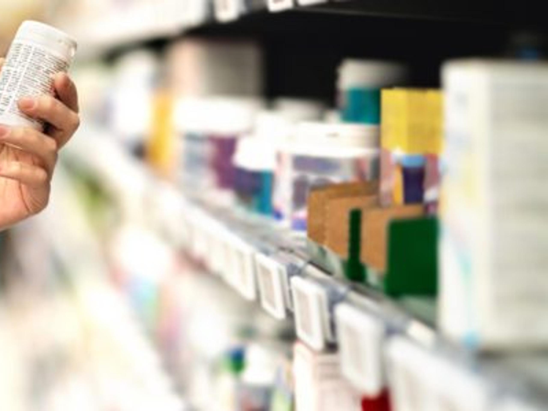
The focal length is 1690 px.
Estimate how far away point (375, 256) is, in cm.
133.7
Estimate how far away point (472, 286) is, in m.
1.135
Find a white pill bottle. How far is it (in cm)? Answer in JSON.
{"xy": [28, 73], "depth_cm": 153.0}
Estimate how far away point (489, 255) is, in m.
1.119
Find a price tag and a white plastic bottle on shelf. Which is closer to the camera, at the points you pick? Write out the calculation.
Price tag: at (361, 348), depth: about 126.0 cm
White plastic bottle on shelf: at (325, 163), depth: about 156.3 cm
Comparison: 126.0 < 156.3
Closer: price tag
